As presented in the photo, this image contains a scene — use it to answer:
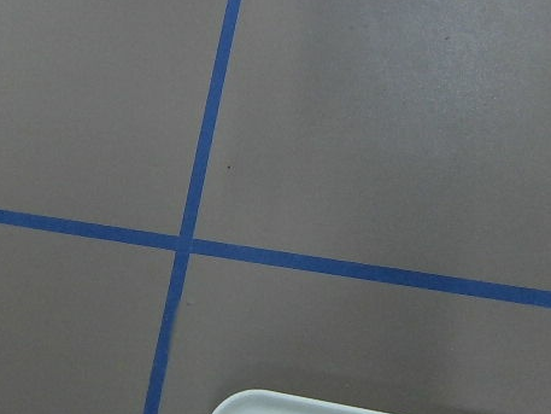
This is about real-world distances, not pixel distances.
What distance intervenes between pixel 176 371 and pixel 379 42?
0.855 ft

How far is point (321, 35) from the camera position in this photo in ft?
1.277

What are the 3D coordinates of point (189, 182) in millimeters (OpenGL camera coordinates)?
(-60, 17, -391)

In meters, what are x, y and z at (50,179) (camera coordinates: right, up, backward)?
(-0.164, 0.020, -0.412)

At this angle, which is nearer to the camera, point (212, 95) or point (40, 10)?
point (212, 95)

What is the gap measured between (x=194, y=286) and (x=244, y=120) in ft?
0.392

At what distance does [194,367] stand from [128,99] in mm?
195

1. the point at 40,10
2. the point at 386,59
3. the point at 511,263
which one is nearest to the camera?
the point at 511,263

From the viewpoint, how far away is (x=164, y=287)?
38.3 cm

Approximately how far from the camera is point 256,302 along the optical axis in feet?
1.213

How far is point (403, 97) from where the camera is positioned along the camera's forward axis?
37.1 cm

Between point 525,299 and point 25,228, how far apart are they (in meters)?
0.343

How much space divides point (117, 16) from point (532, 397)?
0.387 m

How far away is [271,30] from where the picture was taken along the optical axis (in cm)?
39.7

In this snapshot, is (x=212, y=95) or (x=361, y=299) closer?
(x=361, y=299)

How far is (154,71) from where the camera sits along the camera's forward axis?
41.0 cm

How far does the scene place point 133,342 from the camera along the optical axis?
0.382 m

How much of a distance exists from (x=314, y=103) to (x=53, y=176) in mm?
196

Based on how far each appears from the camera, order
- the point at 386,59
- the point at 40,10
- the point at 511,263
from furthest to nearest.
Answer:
the point at 40,10 → the point at 386,59 → the point at 511,263

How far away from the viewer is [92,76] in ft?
1.373

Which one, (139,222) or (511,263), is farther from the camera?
(139,222)

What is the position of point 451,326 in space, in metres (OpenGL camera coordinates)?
(0.109, -0.074, -0.344)

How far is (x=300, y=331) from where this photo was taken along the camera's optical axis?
1.185 ft
